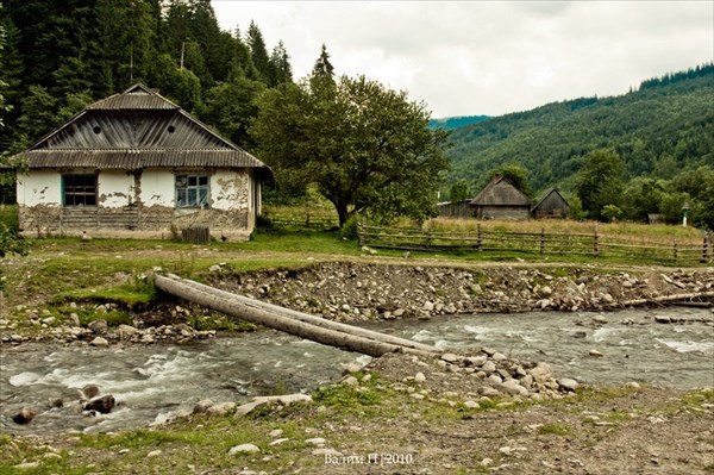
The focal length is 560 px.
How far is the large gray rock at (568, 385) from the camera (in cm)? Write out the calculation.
Opposite edges: (557, 383), (579, 385)
Real size ≈ 40.9 cm
Size in the image = sqrt((579 - 557)^2 + (385 - 383)^2) = 22 px
Distance from the camera = focal length * real size / size in the image = 560 * 40.9 / 22 = 1041.1 cm
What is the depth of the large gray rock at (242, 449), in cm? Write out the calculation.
Opposite edges: (228, 451), (259, 449)
Real size ≈ 36.3 cm
Size in the image = sqrt((259 - 228)^2 + (451 - 449)^2) = 31 px
Distance from the camera = focal length * real size / size in the image = 560 * 36.3 / 31 = 655.7 cm
